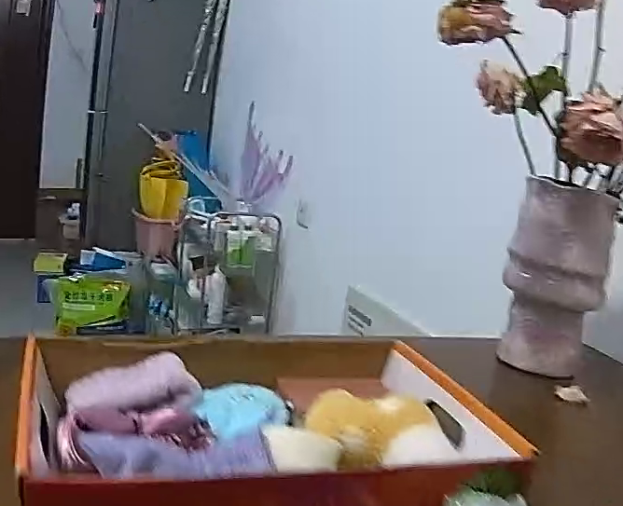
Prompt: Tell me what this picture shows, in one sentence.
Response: An orange-edged box of soft, fuzzy items sits on a dark brown table near a vase of dried-looking flowers, with a cluttered metal rack against the wall behind.

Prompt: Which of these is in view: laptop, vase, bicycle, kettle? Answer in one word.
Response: Vase

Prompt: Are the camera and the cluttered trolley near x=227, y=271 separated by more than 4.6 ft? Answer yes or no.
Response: Yes

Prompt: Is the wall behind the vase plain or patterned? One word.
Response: Plain

